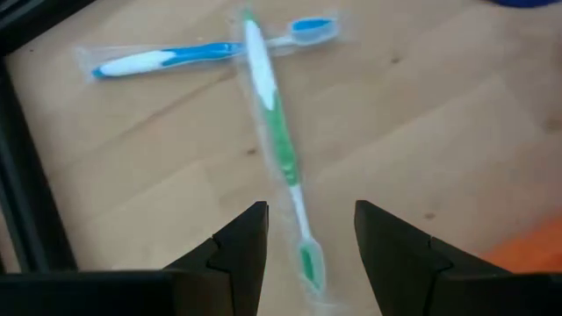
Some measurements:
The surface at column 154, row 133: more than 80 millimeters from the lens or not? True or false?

True.

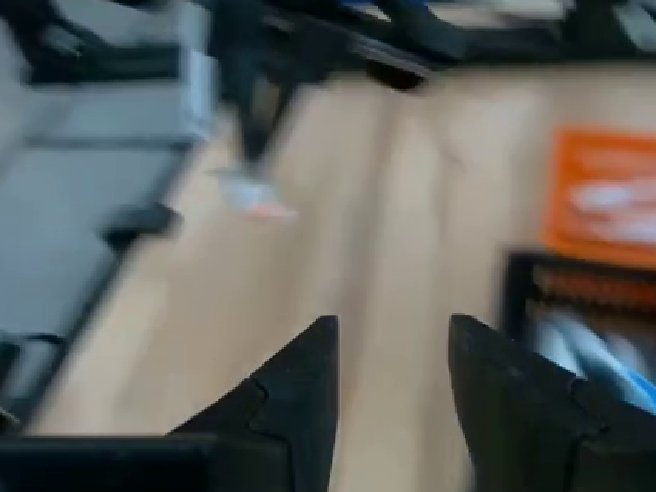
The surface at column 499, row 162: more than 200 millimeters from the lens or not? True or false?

True.

